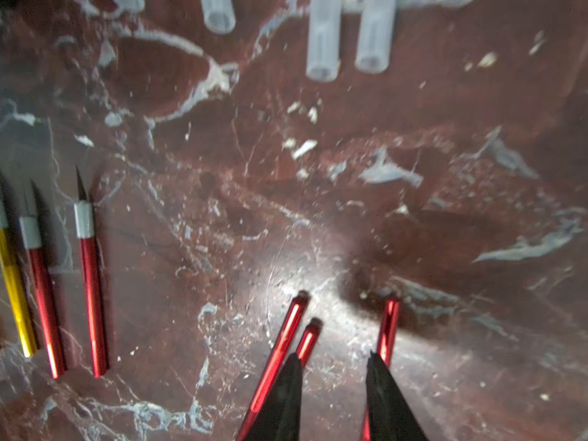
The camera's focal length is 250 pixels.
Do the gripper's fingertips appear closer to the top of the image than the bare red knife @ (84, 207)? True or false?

False.

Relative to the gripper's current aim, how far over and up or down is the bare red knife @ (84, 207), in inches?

6.2 to the left / 0.9 up

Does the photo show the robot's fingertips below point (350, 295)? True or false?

True.

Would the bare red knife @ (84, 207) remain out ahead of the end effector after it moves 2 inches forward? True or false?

True.

